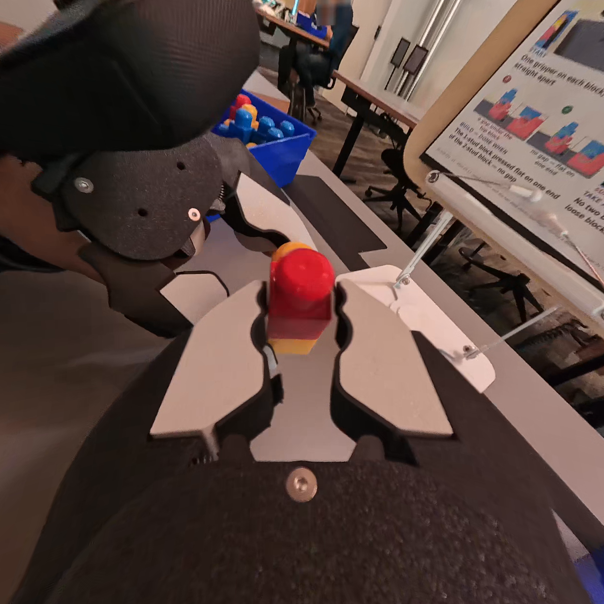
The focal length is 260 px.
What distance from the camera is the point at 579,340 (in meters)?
2.085

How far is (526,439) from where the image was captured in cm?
31.6

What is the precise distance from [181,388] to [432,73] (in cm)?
566.8

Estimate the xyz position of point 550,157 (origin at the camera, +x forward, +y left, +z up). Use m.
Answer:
(0.232, -0.220, 0.129)

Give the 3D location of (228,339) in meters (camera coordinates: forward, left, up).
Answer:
(0.089, 0.025, -0.012)

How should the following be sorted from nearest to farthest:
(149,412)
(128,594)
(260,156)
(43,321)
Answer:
(128,594) → (149,412) → (43,321) → (260,156)

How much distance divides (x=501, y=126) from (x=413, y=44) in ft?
18.718

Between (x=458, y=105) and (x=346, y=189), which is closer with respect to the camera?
(x=458, y=105)

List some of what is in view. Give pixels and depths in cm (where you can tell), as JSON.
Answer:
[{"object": "yellow block", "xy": [294, 344], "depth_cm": 15.5}, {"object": "red block", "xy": [300, 291], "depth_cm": 11.3}, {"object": "instruction board", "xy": [530, 140], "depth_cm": 24.1}, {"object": "white stand", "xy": [428, 327]}, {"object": "blue bin", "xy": [279, 160], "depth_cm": 42.1}, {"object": "dark mat", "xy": [327, 217], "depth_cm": 50.0}]

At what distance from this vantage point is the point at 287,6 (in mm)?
2394

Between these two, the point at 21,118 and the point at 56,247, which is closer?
the point at 21,118

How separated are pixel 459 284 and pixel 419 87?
3988 mm

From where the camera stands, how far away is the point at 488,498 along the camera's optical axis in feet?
0.169

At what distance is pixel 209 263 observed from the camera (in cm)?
31.8

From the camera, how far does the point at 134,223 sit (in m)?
0.114

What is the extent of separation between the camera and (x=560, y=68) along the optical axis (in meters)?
0.229

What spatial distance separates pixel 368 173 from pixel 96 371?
337.3 centimetres

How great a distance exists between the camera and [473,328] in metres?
0.429
